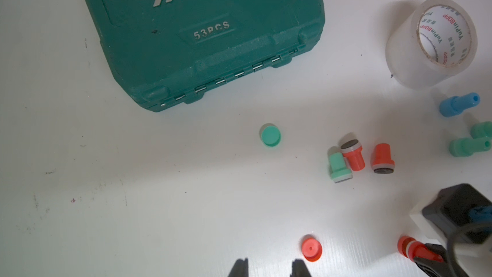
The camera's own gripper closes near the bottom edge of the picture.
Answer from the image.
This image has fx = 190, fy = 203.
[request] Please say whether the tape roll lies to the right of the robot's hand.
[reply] Yep
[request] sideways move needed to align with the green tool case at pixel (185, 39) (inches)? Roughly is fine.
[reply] 4 inches to the left
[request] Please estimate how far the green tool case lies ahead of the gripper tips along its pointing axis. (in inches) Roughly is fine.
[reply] Around 7 inches
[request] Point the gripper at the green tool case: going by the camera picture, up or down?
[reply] Up
